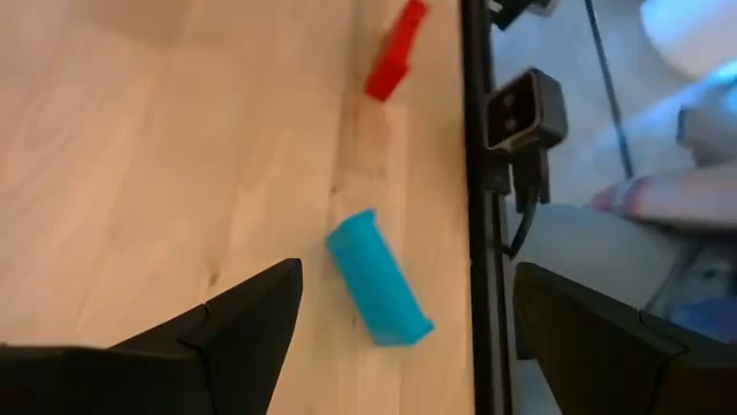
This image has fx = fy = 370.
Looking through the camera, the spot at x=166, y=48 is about 193 mm away.
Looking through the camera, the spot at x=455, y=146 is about 264 mm away.
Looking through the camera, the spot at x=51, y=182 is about 152 mm away.
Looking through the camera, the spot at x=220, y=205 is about 178 mm away.
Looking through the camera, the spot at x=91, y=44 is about 177 mm away.
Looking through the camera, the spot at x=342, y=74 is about 241 mm away.
